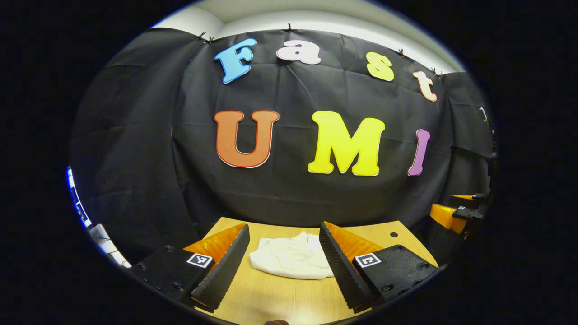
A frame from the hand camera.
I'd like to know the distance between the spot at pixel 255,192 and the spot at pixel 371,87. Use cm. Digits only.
78.8

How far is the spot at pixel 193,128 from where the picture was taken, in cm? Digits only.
58.6

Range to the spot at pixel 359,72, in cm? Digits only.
49.5

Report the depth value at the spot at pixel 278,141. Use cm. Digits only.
58.5

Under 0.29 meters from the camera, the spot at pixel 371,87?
No

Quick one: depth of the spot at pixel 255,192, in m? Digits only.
0.634

